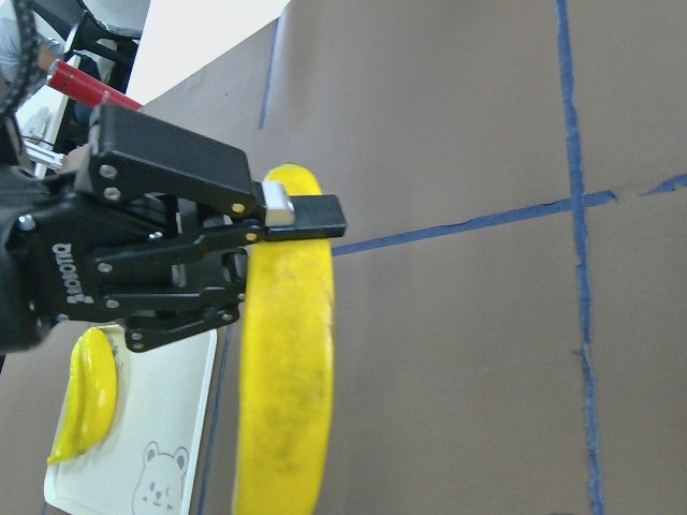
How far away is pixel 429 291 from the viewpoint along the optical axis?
427 mm

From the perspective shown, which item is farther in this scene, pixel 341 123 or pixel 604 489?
pixel 341 123

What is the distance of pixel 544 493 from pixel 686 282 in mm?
163

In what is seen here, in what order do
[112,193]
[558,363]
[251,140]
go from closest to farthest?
[112,193]
[558,363]
[251,140]

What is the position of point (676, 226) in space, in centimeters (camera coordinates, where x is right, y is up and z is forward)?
(21.5, 1.9, 31.9)

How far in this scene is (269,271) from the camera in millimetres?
231

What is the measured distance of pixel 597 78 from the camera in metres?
0.382

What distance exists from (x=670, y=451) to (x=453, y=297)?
17.7cm

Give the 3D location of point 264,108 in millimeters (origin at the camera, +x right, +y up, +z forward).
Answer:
(-110, 203, 685)

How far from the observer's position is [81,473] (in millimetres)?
714

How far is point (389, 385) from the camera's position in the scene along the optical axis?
1.402 ft

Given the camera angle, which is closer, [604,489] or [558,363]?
[604,489]

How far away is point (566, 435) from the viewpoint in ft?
1.072

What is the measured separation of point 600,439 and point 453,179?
9.24 inches

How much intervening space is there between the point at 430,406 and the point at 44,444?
0.747 metres

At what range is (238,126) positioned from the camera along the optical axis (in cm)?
71.7

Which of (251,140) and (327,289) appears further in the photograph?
(251,140)

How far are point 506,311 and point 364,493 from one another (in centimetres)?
19.2

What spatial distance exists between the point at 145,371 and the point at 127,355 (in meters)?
0.066

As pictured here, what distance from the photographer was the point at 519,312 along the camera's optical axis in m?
0.371

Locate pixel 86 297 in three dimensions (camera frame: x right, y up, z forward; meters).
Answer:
(-0.115, -0.019, 0.222)

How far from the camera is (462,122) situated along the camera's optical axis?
1.492ft

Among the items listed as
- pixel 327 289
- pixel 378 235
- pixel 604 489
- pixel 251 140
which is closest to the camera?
pixel 327 289
